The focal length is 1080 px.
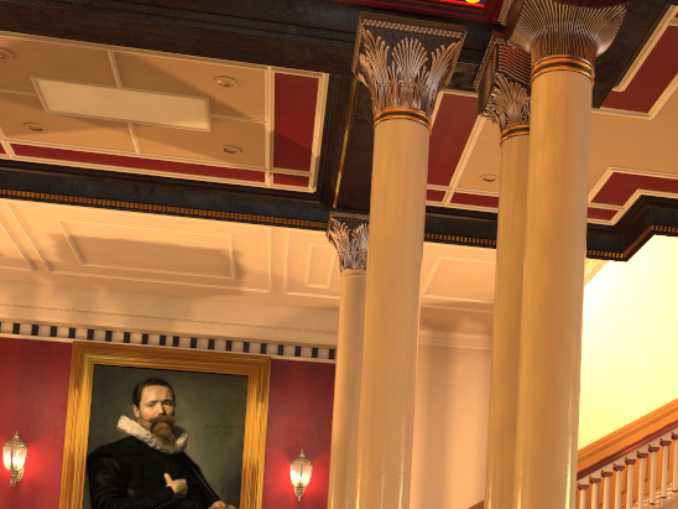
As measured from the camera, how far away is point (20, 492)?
1412cm

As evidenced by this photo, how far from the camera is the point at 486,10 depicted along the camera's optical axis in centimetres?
752

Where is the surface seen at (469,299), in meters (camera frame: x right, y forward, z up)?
(1.62, 13.85, -0.53)

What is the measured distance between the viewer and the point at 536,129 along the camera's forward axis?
6387mm

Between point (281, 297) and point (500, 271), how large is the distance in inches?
301

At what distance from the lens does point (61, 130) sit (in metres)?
9.95

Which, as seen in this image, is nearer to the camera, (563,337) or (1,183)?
(563,337)

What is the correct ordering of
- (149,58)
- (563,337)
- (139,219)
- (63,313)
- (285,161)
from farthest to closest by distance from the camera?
(63,313), (139,219), (285,161), (149,58), (563,337)

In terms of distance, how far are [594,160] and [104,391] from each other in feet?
25.3

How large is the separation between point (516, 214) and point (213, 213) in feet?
14.2

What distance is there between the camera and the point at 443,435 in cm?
1496

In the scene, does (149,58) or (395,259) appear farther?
(149,58)

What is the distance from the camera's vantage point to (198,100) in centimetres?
919

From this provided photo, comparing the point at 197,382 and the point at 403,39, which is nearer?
the point at 403,39

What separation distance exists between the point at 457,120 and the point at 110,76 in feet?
8.67

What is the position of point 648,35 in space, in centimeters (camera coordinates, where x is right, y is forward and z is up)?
(205, 759, 145)

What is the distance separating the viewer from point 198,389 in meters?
14.7

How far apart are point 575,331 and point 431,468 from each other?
9.18 metres

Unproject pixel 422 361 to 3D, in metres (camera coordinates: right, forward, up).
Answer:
(1.15, 15.28, -1.45)

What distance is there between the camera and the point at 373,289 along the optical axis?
685 cm

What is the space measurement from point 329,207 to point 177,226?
8.55ft

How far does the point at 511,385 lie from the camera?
21.9ft

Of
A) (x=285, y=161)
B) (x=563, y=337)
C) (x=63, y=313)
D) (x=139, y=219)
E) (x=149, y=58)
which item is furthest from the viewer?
(x=63, y=313)
